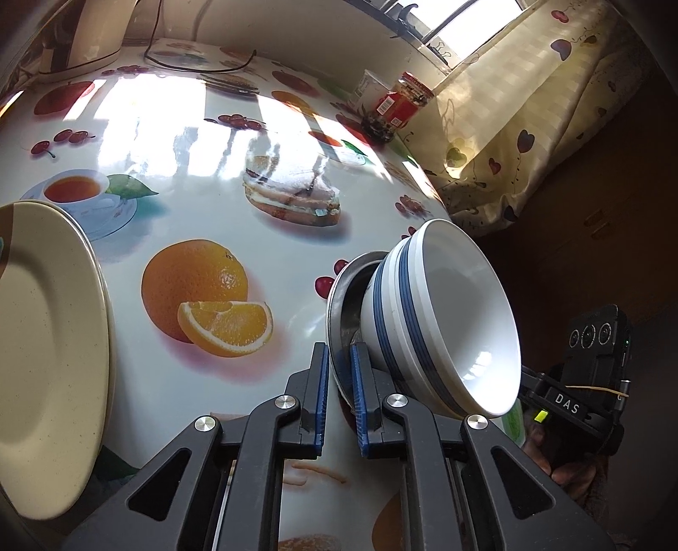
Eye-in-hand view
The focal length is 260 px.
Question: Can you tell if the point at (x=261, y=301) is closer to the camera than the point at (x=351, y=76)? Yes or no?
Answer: yes

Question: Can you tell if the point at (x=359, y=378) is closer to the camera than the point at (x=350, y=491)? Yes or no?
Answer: yes

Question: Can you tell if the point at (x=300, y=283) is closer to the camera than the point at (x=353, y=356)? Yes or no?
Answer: no

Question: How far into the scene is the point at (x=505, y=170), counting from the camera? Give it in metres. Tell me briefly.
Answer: The z-distance from the camera to the point at (x=505, y=170) is 0.561 metres.

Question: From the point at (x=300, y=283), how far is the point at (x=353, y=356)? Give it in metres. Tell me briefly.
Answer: The distance separating the point at (x=300, y=283) and the point at (x=353, y=356) is roughly 0.081 metres.

